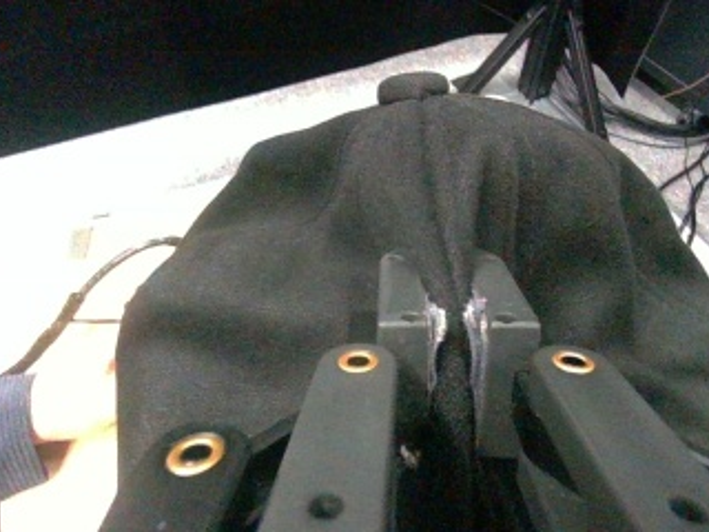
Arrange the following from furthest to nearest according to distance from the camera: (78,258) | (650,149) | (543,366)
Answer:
1. (650,149)
2. (78,258)
3. (543,366)

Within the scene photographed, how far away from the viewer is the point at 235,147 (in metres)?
1.315

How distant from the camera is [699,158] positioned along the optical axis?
135.0cm

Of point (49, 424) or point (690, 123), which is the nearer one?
point (49, 424)

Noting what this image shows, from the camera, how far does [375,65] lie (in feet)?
4.871

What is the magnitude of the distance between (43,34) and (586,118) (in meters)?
1.380

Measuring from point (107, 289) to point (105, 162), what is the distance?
1.068 meters

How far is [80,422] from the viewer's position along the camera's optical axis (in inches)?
14.10

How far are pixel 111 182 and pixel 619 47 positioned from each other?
138.7 cm

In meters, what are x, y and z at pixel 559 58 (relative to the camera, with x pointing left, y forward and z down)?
(-0.622, 1.410, -0.628)

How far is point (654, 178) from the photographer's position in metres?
1.318

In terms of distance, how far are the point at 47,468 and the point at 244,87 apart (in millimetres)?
1195

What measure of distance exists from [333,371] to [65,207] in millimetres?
1349

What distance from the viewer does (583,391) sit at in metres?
0.064

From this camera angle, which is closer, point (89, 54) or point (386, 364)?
point (386, 364)

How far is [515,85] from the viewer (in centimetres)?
151.7

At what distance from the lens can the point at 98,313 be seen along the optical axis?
369 mm

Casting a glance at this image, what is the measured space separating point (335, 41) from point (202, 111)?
1.394 feet

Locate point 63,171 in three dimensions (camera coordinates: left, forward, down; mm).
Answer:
(740, 1278, -241)

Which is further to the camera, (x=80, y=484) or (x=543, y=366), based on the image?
(x=80, y=484)

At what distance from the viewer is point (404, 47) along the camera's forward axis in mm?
1477

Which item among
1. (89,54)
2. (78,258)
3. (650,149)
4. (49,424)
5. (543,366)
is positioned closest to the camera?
(543,366)

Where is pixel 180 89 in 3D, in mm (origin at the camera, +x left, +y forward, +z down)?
(457, 1307, -467)
